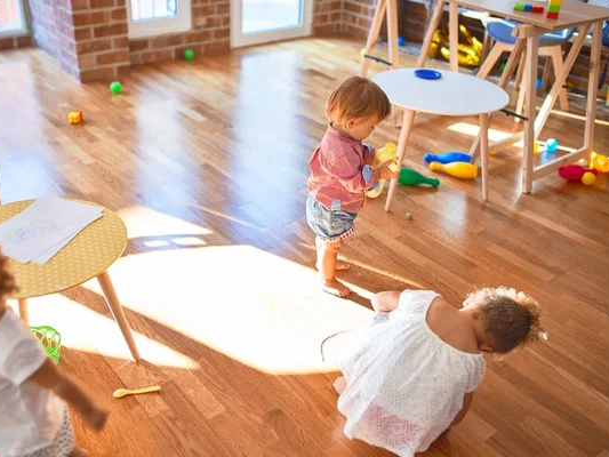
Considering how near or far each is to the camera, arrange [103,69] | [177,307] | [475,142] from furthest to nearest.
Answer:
1. [103,69]
2. [475,142]
3. [177,307]

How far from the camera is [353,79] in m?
1.75

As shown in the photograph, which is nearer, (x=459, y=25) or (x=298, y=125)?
(x=298, y=125)

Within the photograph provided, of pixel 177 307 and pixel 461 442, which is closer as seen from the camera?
pixel 461 442

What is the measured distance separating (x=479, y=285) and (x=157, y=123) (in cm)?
190

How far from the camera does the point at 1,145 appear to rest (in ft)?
9.60

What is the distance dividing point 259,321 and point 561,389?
898 millimetres

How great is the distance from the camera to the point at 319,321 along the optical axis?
6.52 ft

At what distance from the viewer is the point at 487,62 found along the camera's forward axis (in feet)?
10.5

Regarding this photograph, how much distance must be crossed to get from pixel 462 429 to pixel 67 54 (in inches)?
128

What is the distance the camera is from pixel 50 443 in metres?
1.19

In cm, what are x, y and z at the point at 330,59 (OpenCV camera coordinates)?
(19, -120, 447)

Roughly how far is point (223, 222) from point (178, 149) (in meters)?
0.73

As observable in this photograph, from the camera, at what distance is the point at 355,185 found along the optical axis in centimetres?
183

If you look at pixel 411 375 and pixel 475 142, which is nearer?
pixel 411 375

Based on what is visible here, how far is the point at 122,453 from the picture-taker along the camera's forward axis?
1.51m

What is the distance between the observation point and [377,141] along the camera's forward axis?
3236 mm

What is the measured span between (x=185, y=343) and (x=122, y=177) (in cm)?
113

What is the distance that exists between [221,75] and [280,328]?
8.23 ft

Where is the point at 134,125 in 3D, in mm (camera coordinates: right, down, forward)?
(-885, -537, 3246)

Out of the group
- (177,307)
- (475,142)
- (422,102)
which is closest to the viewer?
(177,307)

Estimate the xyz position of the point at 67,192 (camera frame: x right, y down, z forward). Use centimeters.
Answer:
(-98, -15, 259)

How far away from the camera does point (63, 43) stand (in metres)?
3.82
